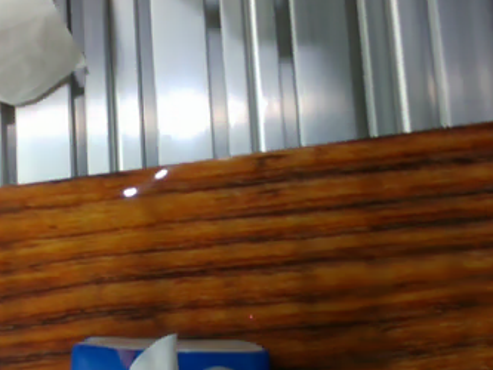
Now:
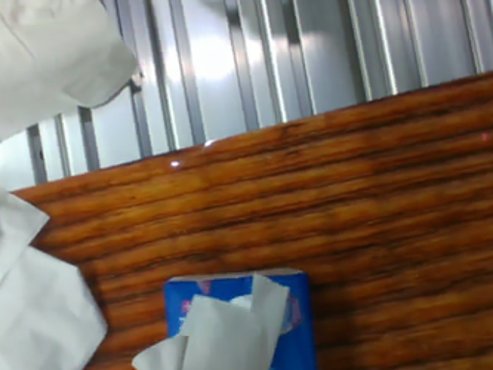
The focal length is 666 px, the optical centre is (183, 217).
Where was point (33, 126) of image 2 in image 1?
out of view
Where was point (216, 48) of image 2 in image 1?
[187, 51]
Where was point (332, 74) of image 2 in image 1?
[328, 98]
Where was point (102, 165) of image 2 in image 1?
[20, 180]
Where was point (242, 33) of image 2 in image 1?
[220, 35]
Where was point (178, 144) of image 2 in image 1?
[122, 165]
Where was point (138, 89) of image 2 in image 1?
[80, 90]
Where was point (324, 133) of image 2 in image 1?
[312, 171]
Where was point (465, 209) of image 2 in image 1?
[485, 289]
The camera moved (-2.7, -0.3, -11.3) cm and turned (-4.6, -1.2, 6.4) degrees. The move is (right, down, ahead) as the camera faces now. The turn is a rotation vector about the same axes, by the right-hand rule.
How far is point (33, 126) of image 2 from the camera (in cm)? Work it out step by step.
Match in image 1: out of view, so can't triangulate
Depth by eye ≈ 49.3 cm
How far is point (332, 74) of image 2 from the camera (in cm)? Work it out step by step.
Match in image 1: (328, 98)
Lens distortion: small
Without the rotation = (328, 98) rotated by (4.6, 1.2, -6.4) degrees = (328, 25)
Parallax in y = 25 − 74 = -49 px
Pixels from centre = 25 − 217 = -192 px
Depth = (focal length × move down − pixels from centre × move ahead) / parallax = (666 × (-0.3) − (-192) × (-11.3)) / (-49) = (-199.8 − 2169.6) / (-49) = -2369.4 / (-49) = 48.4 cm
